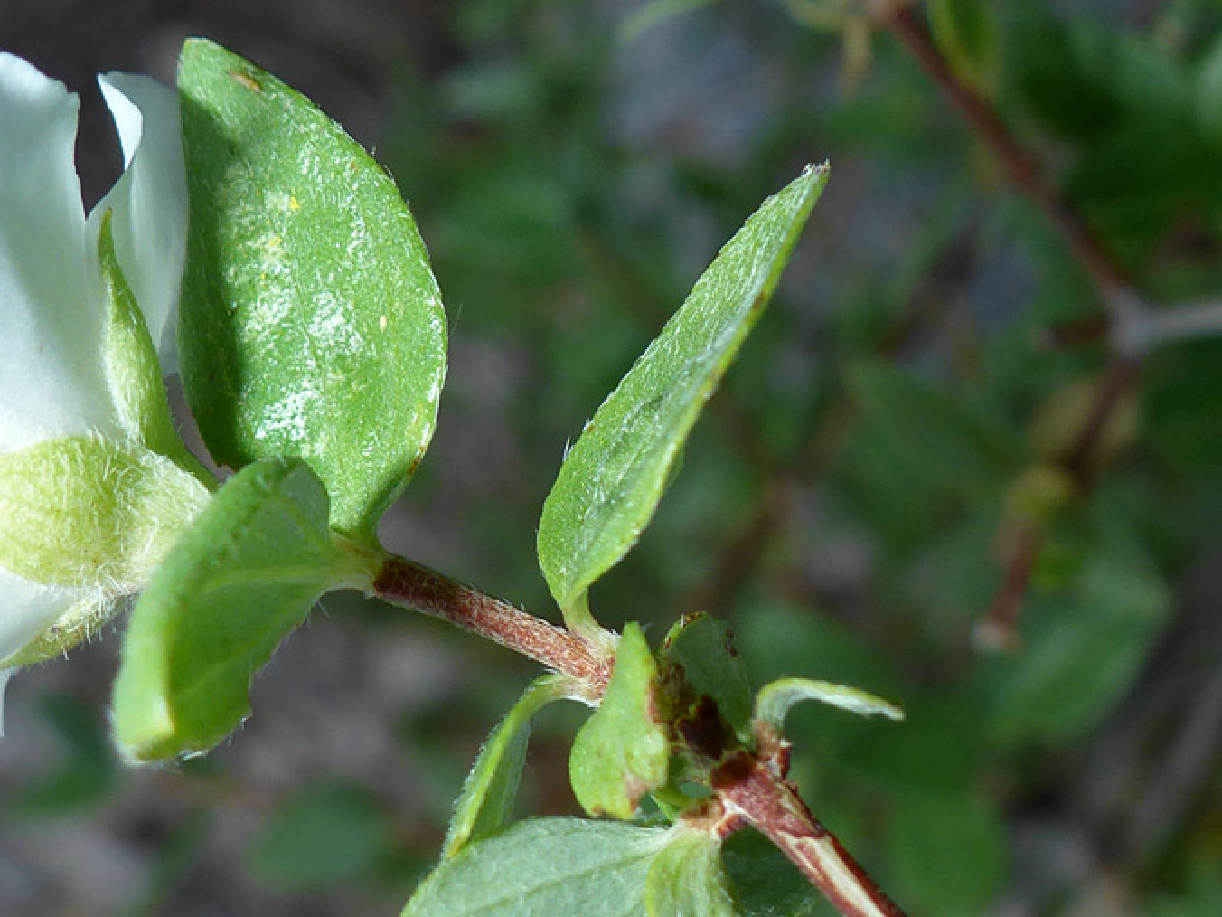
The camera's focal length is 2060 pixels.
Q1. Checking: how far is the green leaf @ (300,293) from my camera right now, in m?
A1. The green leaf @ (300,293) sits about 0.072 metres away.

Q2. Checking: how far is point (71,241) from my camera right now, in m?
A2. Point (71,241) sits about 0.071 metres away.

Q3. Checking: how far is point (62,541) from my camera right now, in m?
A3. Point (62,541) sits about 0.069 metres away.

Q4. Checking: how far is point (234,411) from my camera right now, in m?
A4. Point (234,411) sits about 0.073 metres away.

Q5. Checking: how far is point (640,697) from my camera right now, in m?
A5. Point (640,697) sits about 0.064 metres away.

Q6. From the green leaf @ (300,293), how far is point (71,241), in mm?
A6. Somewhere around 8 millimetres.

